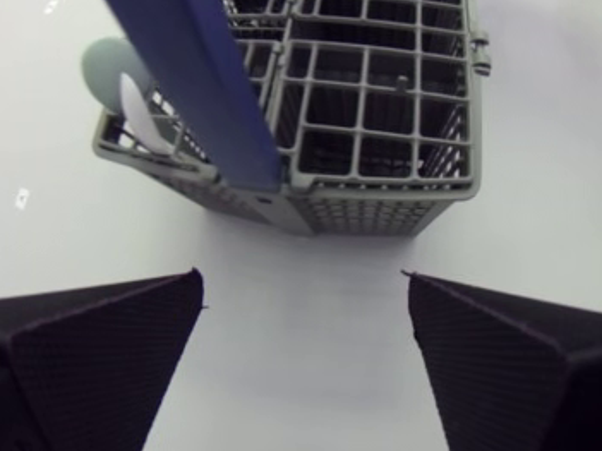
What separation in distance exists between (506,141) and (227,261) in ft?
0.68

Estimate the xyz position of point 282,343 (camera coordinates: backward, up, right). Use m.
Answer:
(-0.236, -0.074, -0.012)

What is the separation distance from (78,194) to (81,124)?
0.207ft

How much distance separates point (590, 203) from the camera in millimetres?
220

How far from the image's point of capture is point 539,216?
0.23 m

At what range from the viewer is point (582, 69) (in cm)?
23.5

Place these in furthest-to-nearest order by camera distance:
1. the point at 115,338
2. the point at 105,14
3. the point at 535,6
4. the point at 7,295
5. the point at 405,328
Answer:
the point at 105,14 > the point at 7,295 > the point at 535,6 > the point at 405,328 > the point at 115,338

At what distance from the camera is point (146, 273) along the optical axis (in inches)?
10.10

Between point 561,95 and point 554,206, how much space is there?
0.09 metres

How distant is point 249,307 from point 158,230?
0.08 metres

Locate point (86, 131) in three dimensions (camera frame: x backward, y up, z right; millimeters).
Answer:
(-286, 75, -182)

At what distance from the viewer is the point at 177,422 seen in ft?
0.78

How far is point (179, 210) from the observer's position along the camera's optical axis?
0.26 m

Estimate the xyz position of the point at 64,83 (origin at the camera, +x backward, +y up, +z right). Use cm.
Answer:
(-30.2, 12.7, -22.7)

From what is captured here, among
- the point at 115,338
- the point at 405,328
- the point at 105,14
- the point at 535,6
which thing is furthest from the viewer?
the point at 105,14

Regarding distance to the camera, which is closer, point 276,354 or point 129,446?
point 129,446

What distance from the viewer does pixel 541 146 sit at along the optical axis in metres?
0.23

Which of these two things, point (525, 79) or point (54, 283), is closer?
point (525, 79)

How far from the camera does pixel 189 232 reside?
25.7 cm

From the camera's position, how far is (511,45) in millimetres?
247

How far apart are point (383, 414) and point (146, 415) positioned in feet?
0.60

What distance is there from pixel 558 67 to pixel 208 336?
32.7 centimetres
